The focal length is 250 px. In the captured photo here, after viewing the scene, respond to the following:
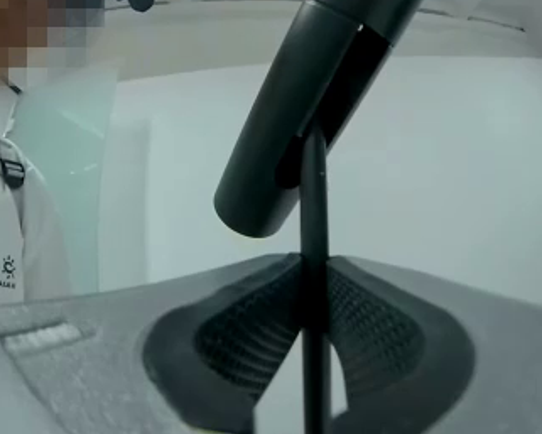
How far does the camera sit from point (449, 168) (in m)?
1.503

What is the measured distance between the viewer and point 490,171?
58.76 inches

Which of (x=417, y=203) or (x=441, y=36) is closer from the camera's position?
(x=417, y=203)

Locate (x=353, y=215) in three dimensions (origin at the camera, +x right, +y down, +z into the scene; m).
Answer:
(0.475, 0.004, 1.457)

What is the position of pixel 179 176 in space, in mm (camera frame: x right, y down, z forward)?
(-543, -220, 1495)

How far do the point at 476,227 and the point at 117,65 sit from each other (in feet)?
8.010

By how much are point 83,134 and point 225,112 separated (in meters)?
0.846

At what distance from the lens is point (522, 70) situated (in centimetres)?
172.9

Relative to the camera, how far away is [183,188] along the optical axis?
1.483 metres

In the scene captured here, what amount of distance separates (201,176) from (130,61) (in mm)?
1308

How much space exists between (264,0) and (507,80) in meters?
2.716

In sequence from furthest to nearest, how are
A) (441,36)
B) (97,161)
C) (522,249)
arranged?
(441,36), (522,249), (97,161)

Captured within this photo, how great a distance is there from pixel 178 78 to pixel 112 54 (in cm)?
84.9

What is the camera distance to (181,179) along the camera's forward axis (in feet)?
4.895

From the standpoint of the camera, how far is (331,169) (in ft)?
4.927

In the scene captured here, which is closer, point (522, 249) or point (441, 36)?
point (522, 249)

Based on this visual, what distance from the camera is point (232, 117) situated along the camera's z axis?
1.560 meters

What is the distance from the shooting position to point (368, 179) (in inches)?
58.81

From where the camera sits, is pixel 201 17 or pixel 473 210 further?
pixel 201 17

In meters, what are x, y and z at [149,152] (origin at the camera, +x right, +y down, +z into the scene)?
(-0.773, -0.364, 1.527)

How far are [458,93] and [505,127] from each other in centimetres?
54.0

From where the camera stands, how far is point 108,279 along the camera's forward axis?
1.427 metres

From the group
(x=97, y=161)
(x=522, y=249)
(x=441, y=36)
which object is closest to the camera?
(x=97, y=161)
